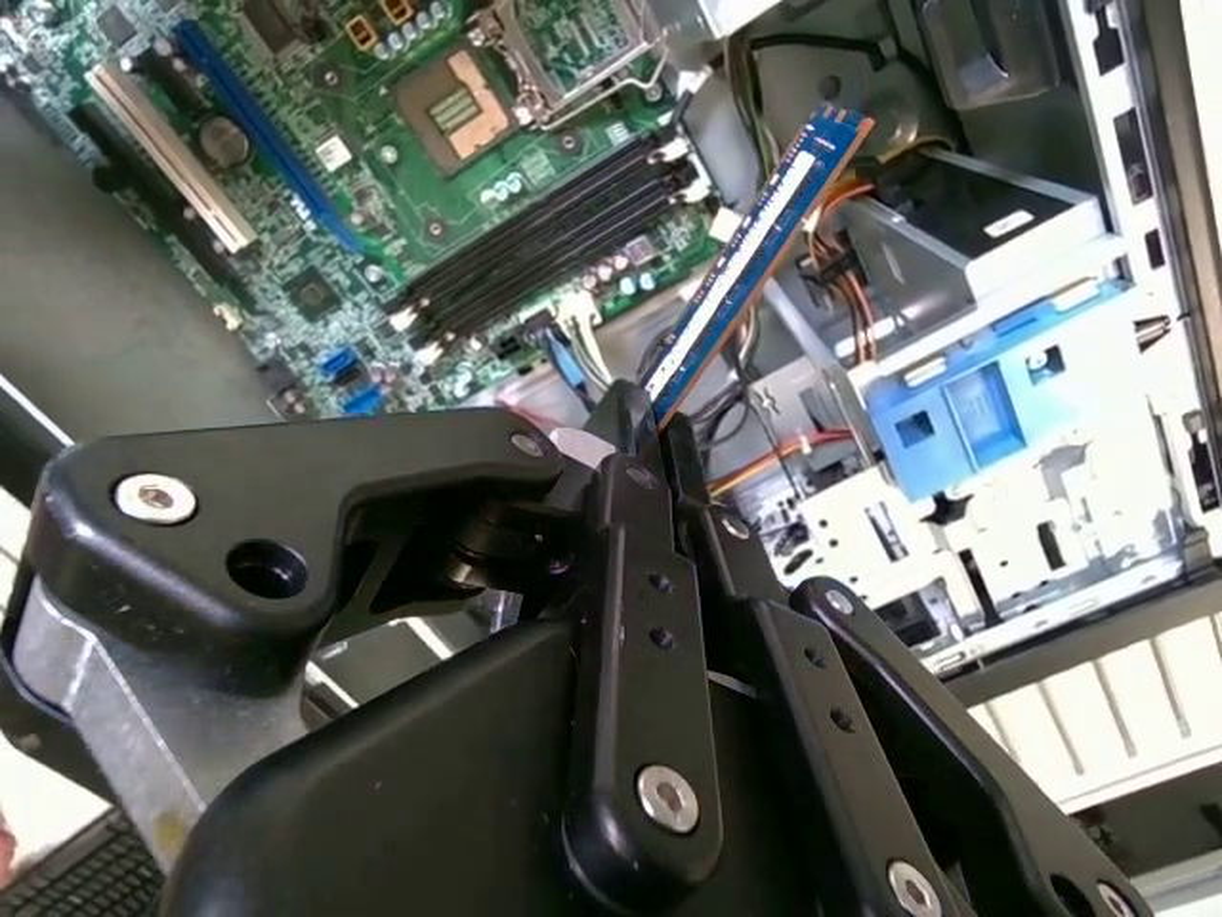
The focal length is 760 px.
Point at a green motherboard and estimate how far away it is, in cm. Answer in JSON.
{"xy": [363, 138], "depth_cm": 34.2}
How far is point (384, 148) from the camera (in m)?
0.340
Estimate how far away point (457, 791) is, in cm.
6.3
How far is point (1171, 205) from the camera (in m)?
0.215
